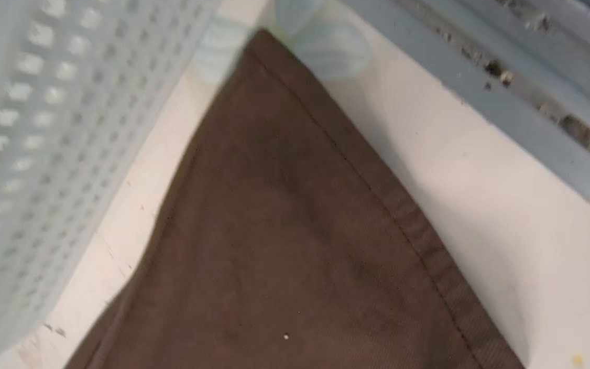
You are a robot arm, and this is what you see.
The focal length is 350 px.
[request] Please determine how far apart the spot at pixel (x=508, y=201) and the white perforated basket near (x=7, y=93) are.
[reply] 20.1 cm
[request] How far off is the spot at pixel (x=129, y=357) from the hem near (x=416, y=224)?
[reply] 18.6 cm
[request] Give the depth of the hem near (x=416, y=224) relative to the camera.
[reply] 16.3 cm
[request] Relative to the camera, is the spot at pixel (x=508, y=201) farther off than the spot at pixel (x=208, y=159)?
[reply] no
